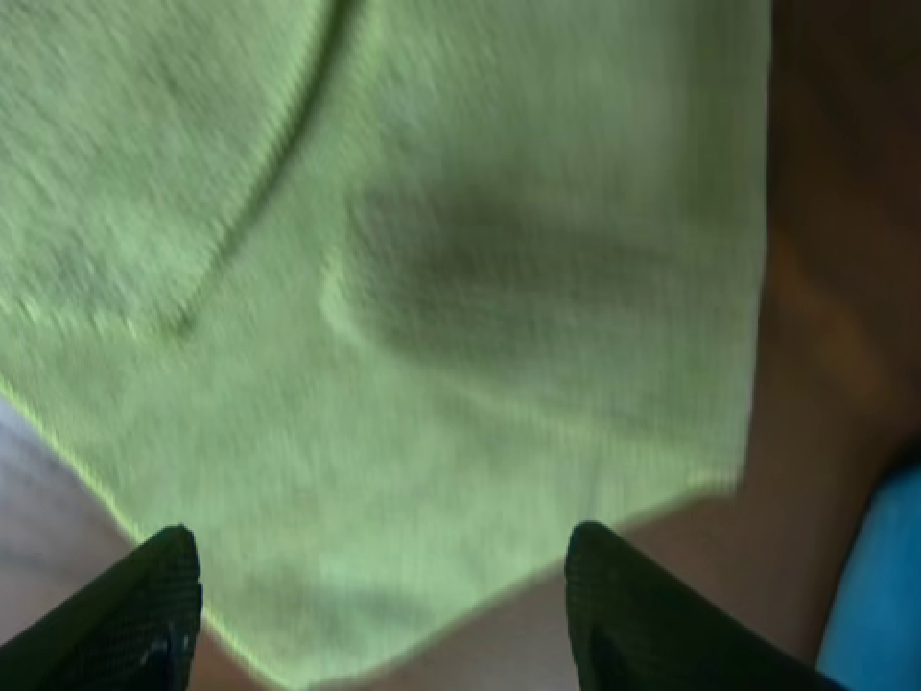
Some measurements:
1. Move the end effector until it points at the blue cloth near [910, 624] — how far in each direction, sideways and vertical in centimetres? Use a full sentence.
Aligning the claw with the blue cloth near [910, 624] in the tool frame takes 17.2 centimetres right and 9.4 centimetres down.
